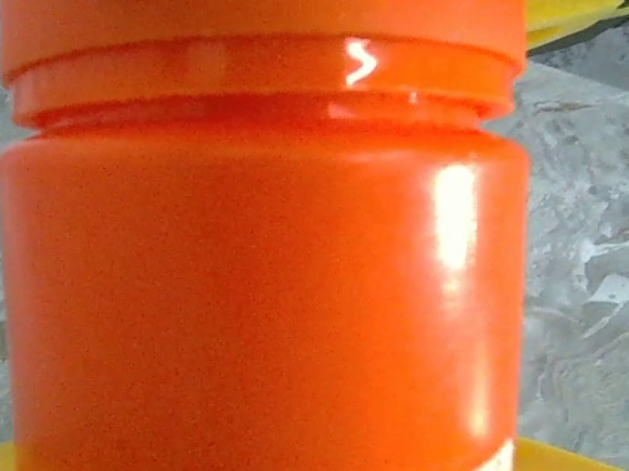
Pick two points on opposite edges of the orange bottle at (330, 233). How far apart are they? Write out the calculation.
Physical size ~ 5.1 cm
Edge pixels: (2, 233), (522, 233)
Size in the image = 522 - 2 = 520 px
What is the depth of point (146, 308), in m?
0.048
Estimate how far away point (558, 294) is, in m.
0.356
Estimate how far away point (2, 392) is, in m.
0.307
